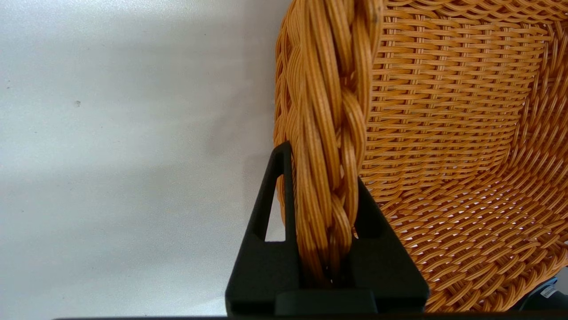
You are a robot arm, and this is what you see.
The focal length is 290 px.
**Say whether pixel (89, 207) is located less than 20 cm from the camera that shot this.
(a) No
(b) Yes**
(b)

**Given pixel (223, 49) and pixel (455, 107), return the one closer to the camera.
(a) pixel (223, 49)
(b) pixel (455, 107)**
(a)

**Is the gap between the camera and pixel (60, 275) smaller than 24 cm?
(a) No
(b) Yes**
(b)

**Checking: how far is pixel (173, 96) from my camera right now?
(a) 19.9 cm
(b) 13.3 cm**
(b)

